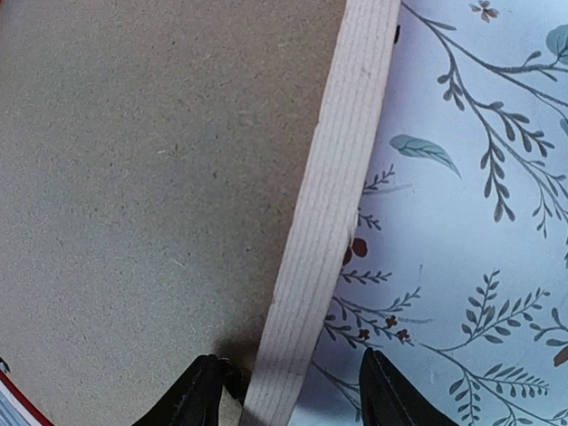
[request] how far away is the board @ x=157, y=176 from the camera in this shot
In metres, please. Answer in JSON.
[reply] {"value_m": 0.111}
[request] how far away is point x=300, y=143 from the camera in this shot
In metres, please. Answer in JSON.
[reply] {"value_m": 0.098}
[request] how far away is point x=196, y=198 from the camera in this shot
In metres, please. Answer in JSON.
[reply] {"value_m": 0.108}
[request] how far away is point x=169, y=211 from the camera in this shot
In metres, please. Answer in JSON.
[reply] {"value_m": 0.110}
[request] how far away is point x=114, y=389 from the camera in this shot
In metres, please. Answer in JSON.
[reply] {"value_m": 0.119}
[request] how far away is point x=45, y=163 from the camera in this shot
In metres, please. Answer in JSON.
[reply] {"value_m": 0.129}
